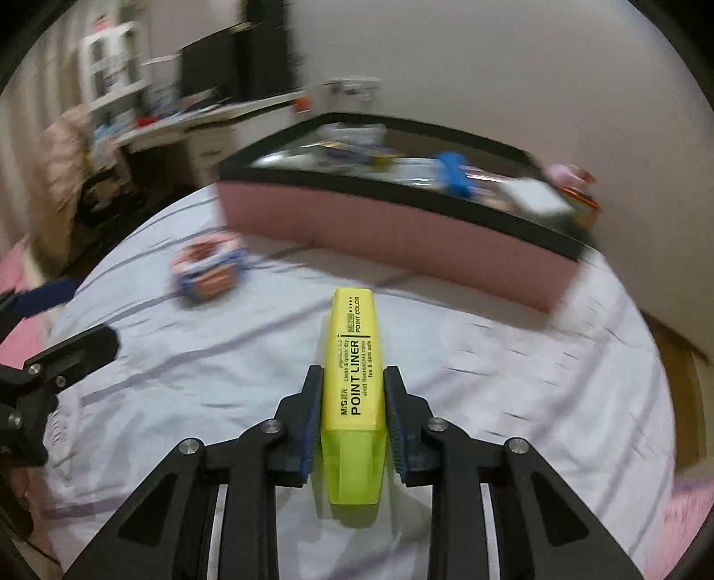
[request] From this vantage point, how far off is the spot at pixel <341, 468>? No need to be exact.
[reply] The spot at pixel <341, 468> sits about 8 cm away.
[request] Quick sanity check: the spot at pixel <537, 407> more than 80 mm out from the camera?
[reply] Yes.
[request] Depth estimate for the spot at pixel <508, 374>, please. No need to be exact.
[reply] About 13 cm from the camera.
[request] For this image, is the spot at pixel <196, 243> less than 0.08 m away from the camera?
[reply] No.
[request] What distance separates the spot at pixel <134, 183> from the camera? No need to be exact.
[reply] About 118 cm.
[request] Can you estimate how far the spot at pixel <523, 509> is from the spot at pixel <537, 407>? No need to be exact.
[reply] Straight line: 9 cm.
